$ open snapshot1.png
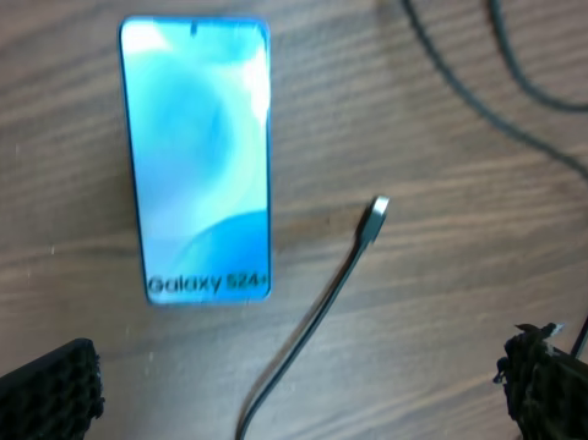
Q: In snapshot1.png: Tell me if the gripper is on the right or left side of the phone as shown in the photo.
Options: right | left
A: right
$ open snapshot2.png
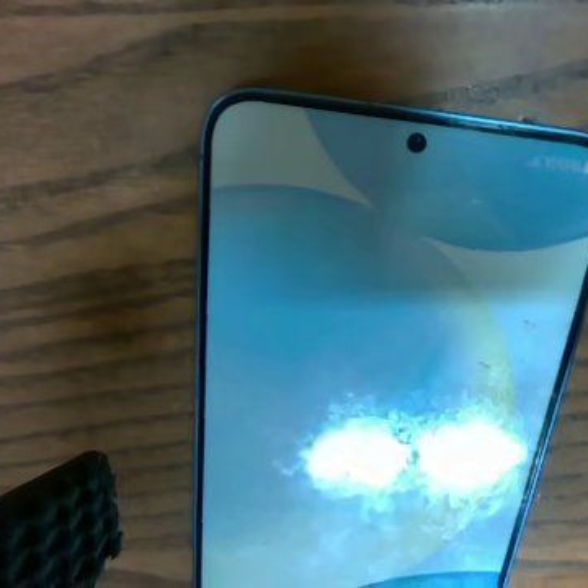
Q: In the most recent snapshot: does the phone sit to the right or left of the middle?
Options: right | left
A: right
